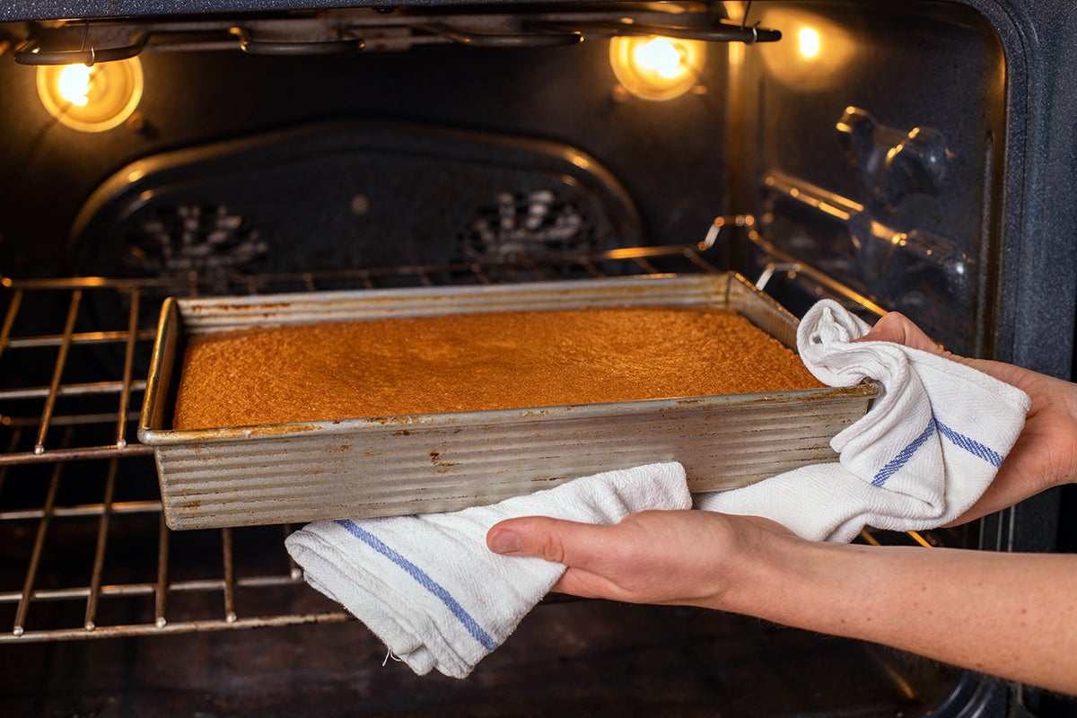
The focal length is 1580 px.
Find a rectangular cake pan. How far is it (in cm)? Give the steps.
Pixel: (472, 441)
Endpoints: (144, 435), (876, 392)
Apparent size = sqrt((876 - 144)^2 + (435 - 392)^2) = 733 px
Real size ≈ 32.3 cm
Depth = focal length * real size / apparent size = 1580 * 32.3 / 733 = 69.6 cm
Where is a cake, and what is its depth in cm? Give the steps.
Pixel: (474, 366)
Endpoints: (183, 377), (786, 350)
Apparent size = sqrt((786 - 183)^2 + (377 - 350)^2) = 604 px
Real size ≈ 30.2 cm
Depth = focal length * real size / apparent size = 1580 * 30.2 / 604 = 79.0 cm
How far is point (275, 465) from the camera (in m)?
0.674
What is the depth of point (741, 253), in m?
1.033
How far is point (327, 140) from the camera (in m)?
0.951
